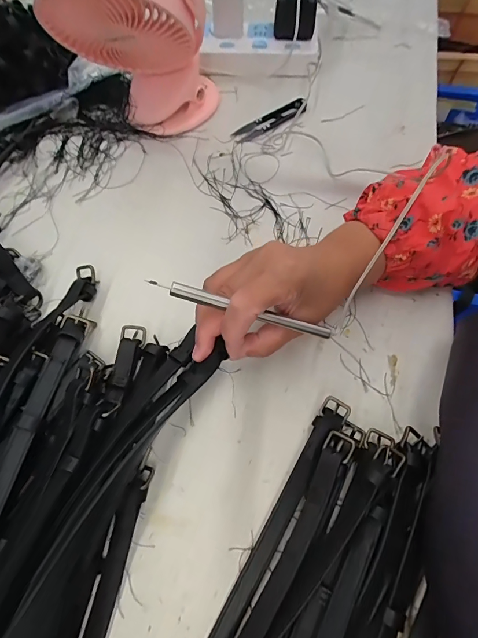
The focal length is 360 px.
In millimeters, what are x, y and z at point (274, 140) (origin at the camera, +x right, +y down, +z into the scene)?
(40, -204, 413)

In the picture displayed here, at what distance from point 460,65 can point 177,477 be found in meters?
1.134

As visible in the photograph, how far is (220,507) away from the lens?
0.933 feet

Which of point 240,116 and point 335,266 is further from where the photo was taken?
point 240,116

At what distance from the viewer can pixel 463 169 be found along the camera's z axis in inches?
11.85

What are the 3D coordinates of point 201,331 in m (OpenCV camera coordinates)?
(-0.028, 0.009, 0.269)

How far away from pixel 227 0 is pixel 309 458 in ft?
1.603

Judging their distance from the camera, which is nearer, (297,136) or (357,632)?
(357,632)

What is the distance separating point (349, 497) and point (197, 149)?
372 mm

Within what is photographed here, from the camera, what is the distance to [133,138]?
0.410m

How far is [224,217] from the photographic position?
0.384 m

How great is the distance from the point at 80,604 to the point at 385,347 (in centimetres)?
30.8

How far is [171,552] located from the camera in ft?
0.886

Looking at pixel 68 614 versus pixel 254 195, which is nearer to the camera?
pixel 68 614

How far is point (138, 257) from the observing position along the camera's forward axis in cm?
36.8

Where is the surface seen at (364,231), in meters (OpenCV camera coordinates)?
(0.105, -0.073, 0.303)

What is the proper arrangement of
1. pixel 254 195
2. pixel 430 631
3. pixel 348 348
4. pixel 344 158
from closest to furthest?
pixel 430 631, pixel 348 348, pixel 254 195, pixel 344 158

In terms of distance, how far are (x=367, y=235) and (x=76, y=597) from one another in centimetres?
34.4

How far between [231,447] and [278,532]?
0.231 feet

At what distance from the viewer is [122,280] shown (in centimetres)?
35.8

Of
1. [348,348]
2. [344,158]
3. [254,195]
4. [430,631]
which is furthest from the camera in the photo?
[344,158]

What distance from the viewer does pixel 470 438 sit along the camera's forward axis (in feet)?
0.733

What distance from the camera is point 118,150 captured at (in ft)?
1.327
